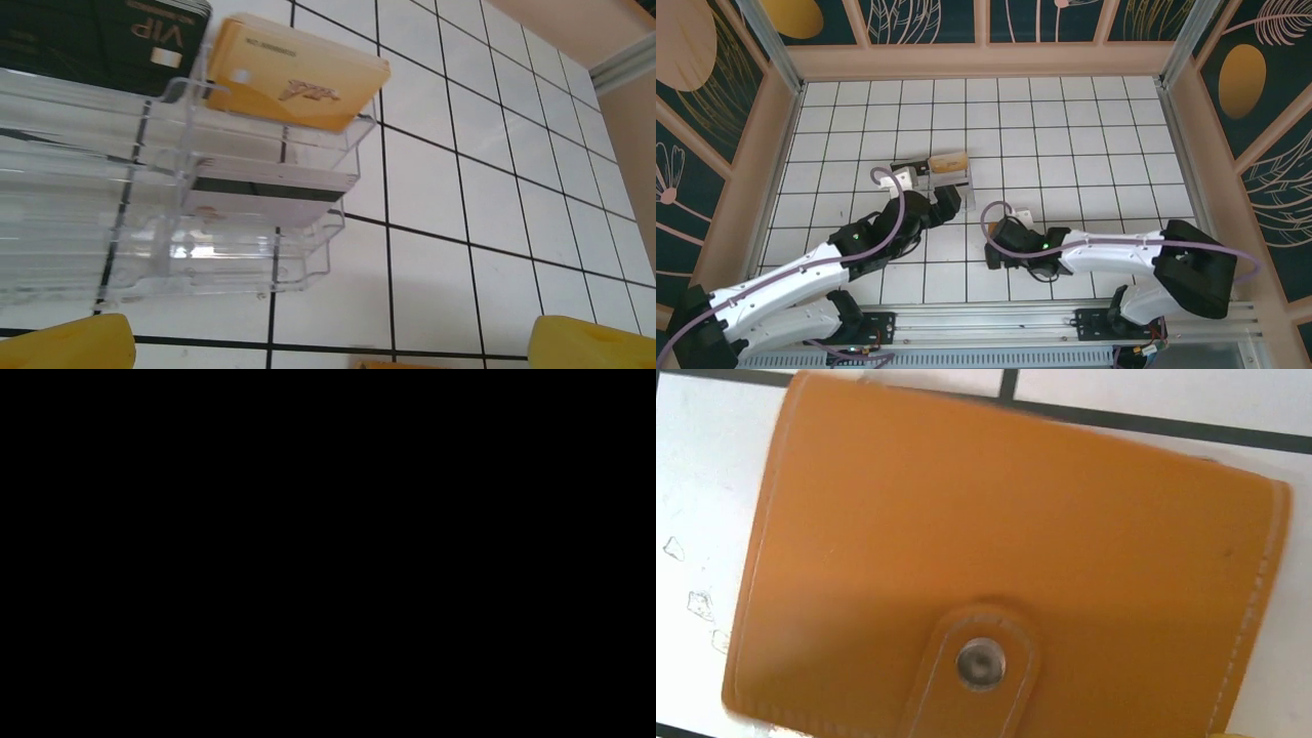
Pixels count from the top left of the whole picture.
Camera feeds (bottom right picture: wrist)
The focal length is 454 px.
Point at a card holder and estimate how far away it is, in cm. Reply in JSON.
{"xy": [1002, 590], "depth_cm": 8.8}
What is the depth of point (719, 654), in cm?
12.1
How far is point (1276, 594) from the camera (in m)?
0.100
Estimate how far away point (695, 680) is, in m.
0.123
